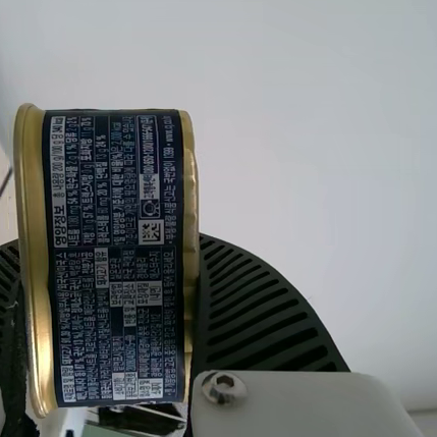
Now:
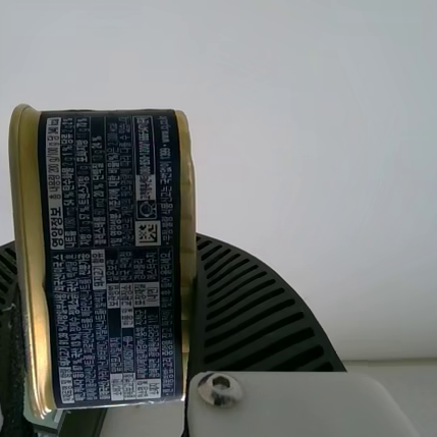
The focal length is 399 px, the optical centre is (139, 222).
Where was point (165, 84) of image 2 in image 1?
[245, 140]
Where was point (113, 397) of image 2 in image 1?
moved
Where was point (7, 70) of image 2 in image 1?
hidden
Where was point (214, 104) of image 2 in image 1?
[299, 146]
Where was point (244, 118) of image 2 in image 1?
[336, 151]
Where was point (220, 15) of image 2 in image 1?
[281, 67]
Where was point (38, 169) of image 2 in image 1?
moved
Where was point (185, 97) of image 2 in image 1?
[268, 147]
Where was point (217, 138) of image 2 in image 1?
[312, 176]
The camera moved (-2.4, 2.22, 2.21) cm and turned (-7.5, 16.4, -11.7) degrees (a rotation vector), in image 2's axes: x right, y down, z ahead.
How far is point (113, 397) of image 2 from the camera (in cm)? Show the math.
Match in image 1: it moved, so can't triangulate
Depth by eye ≈ 11.1 cm
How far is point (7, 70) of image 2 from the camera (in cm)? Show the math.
Match in image 1: hidden, so can't triangulate
Depth by eye ≈ 72.6 cm
